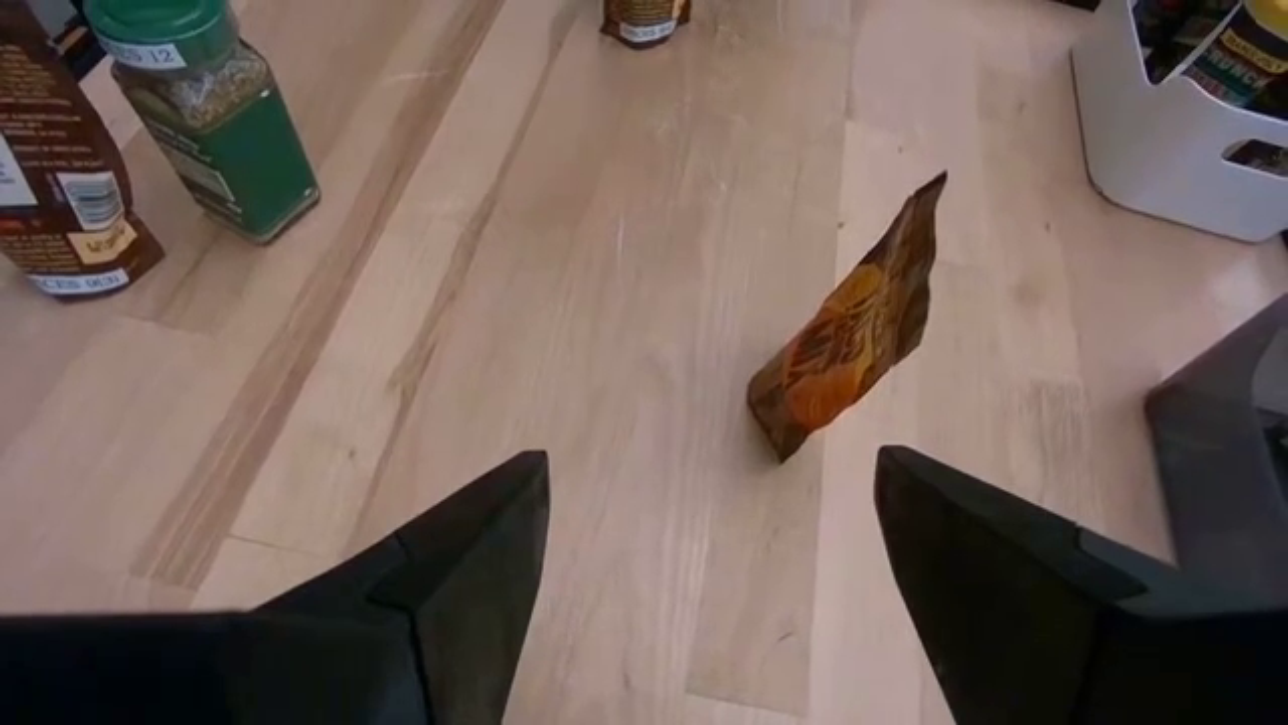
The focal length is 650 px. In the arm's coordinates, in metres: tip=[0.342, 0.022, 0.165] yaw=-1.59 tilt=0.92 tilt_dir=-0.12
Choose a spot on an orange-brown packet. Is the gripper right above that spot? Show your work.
Orange-brown packet: pixel (846, 331)
Going straight down, the gripper lands at: (621, 640)
Error right in the image ≈ 0.080 m
Error up in the image ≈ 0.104 m
Image right, in the arm's axes = (cos(yaw), sin(yaw)) = (cos(-1.59), sin(-1.59)) = (-0.019, -1.000)
Image up, in the arm's axes = (-sin(yaw), cos(yaw)) = (1.000, -0.019)
Move = error right · image right + error up · image up = 0.080 · (-0.019, -1.000) + 0.104 · (1.000, -0.019) = (0.102, -0.082) m
New position = tip + move = (0.342, 0.022) + (0.102, -0.082) = (0.444, -0.060) m
Distance to move = √(0.102² + (-0.082)²) = 0.131 m
Lined up (within 0.02 m)? 0.131 ≥ 0.02, so no
